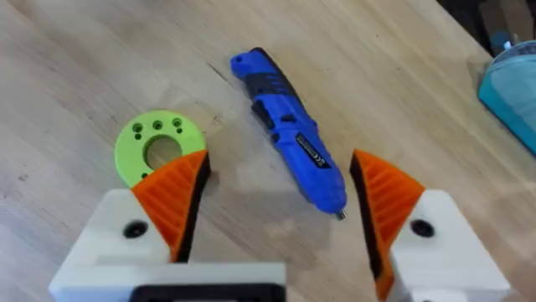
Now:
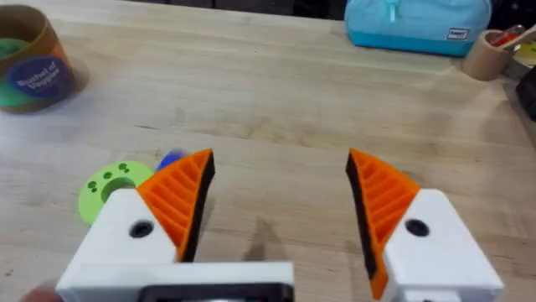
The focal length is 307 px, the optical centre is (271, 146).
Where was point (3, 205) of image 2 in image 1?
out of view
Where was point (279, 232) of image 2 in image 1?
out of view
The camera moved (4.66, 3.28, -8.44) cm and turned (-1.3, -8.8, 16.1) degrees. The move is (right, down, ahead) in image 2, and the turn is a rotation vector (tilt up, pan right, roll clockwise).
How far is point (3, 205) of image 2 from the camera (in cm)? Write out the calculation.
Match in image 1: out of view, so can't triangulate
Estimated depth: about 26.5 cm
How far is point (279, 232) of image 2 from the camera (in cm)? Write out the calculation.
Match in image 1: out of view, so can't triangulate
Estimated depth: about 26.5 cm
